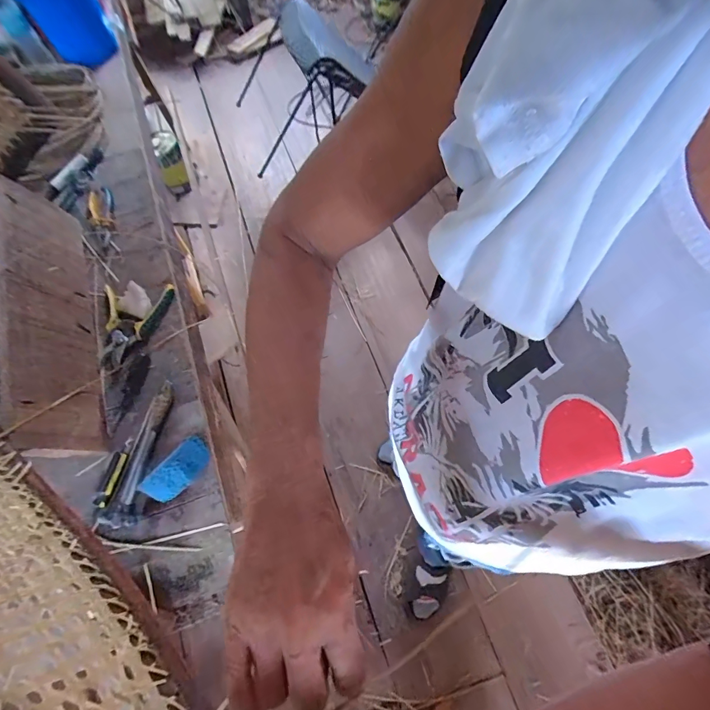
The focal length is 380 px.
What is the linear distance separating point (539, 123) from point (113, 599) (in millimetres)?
488

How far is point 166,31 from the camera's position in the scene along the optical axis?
1.77 metres

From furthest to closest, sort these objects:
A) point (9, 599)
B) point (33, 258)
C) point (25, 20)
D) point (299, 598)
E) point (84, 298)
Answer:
point (25, 20) → point (84, 298) → point (33, 258) → point (9, 599) → point (299, 598)

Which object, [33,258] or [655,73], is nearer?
[655,73]

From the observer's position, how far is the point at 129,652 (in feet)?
1.07

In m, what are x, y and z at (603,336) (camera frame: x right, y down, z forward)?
(0.124, -0.009, 0.190)

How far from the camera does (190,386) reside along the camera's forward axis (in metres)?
0.68

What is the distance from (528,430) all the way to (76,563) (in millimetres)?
435

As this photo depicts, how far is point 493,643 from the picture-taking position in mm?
1128

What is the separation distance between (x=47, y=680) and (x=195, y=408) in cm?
42.1

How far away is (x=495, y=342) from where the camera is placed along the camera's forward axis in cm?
27.2

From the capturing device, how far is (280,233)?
13.39 inches

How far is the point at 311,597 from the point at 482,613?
3.982 ft

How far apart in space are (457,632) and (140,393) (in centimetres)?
112.6

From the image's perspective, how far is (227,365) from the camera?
1.37 metres

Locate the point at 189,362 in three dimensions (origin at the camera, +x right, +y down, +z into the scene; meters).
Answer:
(-0.304, 0.014, 0.700)

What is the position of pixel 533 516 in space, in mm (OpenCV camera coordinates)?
(145, 131, 309)

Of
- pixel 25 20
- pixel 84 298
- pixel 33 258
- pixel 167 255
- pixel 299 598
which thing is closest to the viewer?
pixel 299 598

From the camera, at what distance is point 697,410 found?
0.532 feet

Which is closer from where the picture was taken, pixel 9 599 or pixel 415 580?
pixel 9 599

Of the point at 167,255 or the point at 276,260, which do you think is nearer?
the point at 276,260

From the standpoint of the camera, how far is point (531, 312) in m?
0.20

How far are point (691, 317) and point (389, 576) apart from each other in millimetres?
1219
